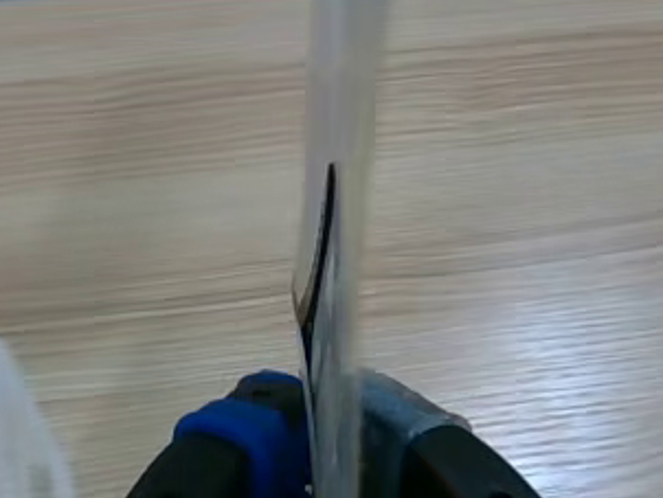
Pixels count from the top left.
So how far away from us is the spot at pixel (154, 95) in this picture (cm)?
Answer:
42.3 cm.
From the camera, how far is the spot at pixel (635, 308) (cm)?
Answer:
34.5 cm.
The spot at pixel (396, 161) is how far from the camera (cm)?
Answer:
39.6 cm.
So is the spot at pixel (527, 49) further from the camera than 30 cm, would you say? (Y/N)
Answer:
Y.
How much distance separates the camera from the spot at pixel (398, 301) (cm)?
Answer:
34.2 cm.
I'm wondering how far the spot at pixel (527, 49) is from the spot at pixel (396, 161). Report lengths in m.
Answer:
0.107 m.
